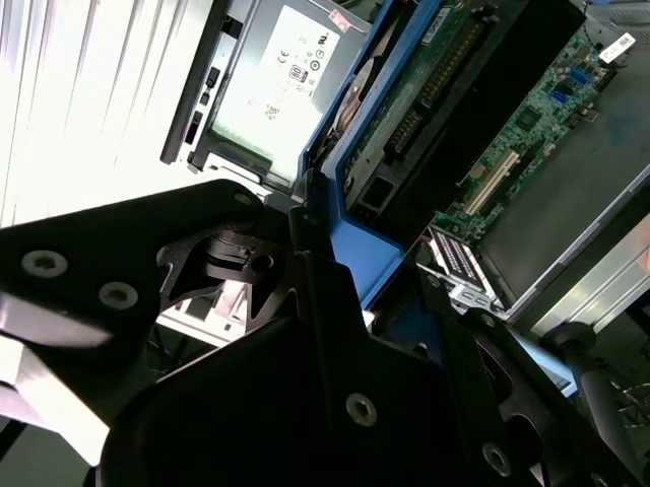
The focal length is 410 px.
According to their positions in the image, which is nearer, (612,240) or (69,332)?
(69,332)

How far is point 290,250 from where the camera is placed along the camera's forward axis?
10.4 centimetres

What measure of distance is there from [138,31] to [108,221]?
426 mm

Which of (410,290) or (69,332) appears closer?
(69,332)

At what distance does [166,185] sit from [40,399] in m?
0.468

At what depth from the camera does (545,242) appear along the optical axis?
14.78 inches

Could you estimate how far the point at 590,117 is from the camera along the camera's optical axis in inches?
16.34

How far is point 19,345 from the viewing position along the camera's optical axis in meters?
0.065

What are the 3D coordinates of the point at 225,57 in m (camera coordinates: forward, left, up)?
(0.273, 0.066, 0.126)

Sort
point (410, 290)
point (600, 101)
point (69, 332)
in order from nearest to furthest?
point (69, 332), point (410, 290), point (600, 101)

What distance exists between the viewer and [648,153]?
0.312m

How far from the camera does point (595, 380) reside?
1.799 feet

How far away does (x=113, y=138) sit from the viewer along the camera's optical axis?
473mm

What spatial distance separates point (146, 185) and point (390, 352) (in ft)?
1.604

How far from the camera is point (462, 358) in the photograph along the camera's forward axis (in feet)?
0.294

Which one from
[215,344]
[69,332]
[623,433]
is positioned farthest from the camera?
[215,344]

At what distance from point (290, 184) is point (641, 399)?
2055 mm

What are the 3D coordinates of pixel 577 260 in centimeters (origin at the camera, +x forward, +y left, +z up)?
(34.0, -21.7, -1.6)

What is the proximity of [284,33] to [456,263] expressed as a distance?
0.939 ft

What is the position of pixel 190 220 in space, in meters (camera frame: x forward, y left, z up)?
(0.091, 0.030, 0.005)

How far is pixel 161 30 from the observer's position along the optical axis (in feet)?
1.361

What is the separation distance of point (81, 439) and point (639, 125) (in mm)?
438

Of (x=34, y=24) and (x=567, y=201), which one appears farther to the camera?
(x=34, y=24)
